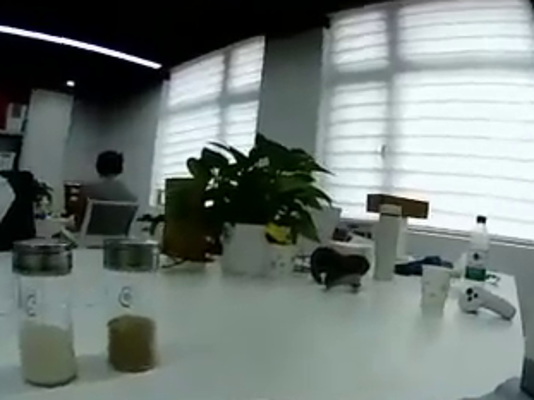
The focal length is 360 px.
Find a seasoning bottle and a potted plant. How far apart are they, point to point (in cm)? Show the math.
Seasoning bottle: pixel (42, 260), depth ≈ 24.6 cm
Potted plant: pixel (256, 187), depth ≈ 88.4 cm
Difference across the image ≈ 22.6 cm
Depth difference = 88.4 - 24.6 = 63.8 cm
Total distance = sqrt(difference across the image^2 + depth difference^2) = sqrt(22.6^2 + 63.8^2) = 67.7 cm
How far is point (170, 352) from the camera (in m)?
0.380
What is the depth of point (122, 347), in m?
0.310
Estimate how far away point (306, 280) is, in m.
0.932
